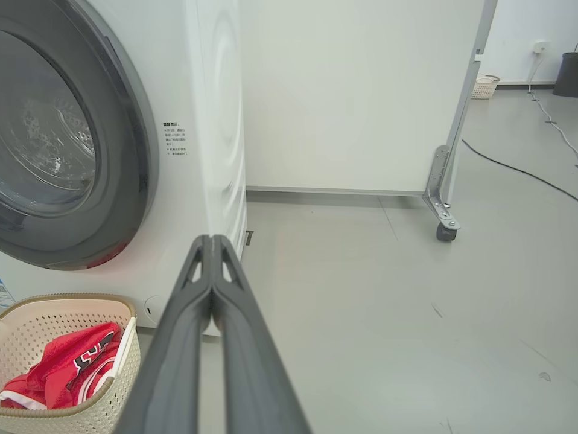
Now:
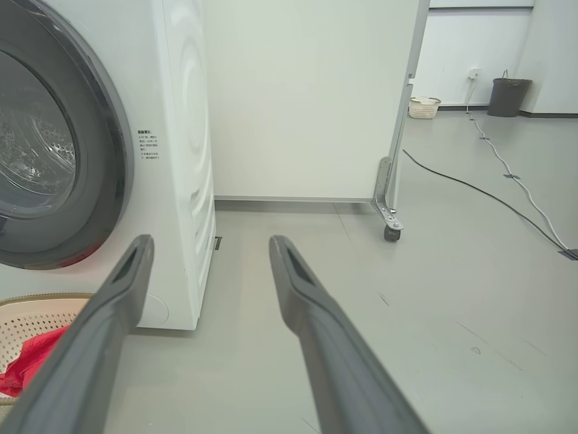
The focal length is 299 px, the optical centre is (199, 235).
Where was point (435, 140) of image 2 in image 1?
[494, 124]
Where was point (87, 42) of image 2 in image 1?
[106, 20]
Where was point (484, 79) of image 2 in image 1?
[551, 54]
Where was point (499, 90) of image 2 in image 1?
[569, 67]
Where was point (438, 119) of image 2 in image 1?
[496, 100]
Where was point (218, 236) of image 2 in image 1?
[249, 231]
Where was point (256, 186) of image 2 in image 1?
[291, 176]
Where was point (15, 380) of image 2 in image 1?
[38, 384]
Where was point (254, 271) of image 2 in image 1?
[288, 270]
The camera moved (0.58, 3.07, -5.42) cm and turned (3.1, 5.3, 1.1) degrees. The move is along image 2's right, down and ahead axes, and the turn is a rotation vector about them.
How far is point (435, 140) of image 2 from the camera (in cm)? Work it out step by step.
Match in image 1: (494, 124)
Lens distortion: too large to triangulate
Estimated depth ≈ 187.0 cm
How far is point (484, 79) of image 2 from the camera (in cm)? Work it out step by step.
Match in image 1: (551, 54)
Lens distortion: too large to triangulate
Estimated depth ≈ 237.1 cm
